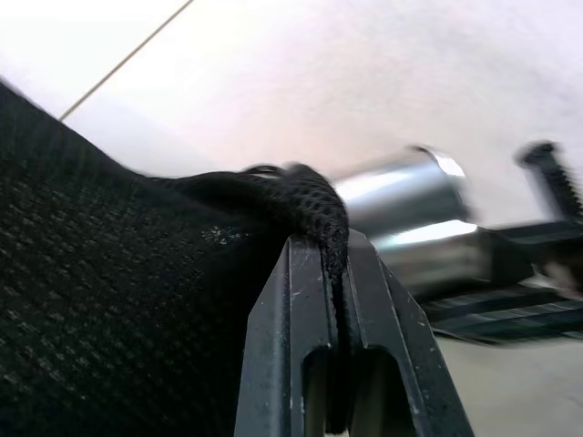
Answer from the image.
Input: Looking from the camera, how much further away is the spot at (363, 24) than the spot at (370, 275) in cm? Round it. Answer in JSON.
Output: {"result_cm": 20}
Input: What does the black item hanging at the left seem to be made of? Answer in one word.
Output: Fabric
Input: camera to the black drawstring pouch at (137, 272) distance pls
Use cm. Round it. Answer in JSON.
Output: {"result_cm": 8}
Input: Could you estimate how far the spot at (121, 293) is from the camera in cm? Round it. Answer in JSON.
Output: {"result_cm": 8}
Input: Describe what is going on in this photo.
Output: A dark gripper is pinching the edge of a black, textured mesh fabric item over a pale tiled surface. Beside it are blurry shiny silver cylindrical shapes and some black parts.
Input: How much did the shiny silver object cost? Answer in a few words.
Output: Can't tell from the photo.
